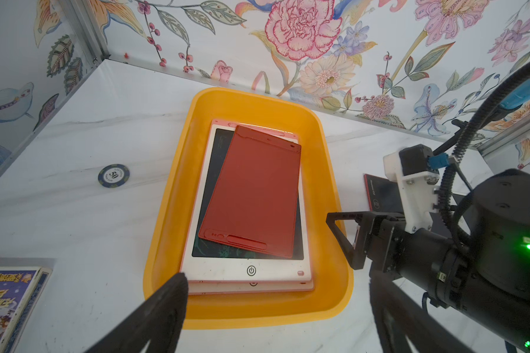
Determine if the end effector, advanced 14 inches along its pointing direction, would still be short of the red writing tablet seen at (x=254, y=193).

no

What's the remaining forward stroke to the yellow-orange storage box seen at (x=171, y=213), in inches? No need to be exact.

Roughly 5 inches.

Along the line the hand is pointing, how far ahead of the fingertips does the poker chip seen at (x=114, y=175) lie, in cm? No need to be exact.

21 centimeters from the fingertips.

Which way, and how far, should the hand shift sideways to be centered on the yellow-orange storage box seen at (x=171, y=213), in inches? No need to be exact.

Roughly 5 inches left for the yellow-orange storage box seen at (x=171, y=213).

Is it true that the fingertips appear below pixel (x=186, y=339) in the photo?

No.

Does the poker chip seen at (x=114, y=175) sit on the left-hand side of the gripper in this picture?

yes

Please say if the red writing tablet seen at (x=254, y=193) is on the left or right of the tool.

Left, as far as I can tell.

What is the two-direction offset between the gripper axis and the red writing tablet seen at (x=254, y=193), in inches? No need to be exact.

The alignment correction needed for the red writing tablet seen at (x=254, y=193) in the tool frame is 2 inches left and 4 inches down.

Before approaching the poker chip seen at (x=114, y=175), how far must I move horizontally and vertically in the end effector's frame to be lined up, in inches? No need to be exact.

To center the poker chip seen at (x=114, y=175) on the tool axis, the gripper moves 10 inches left and 2 inches down.

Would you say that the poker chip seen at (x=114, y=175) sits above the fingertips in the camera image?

Yes.

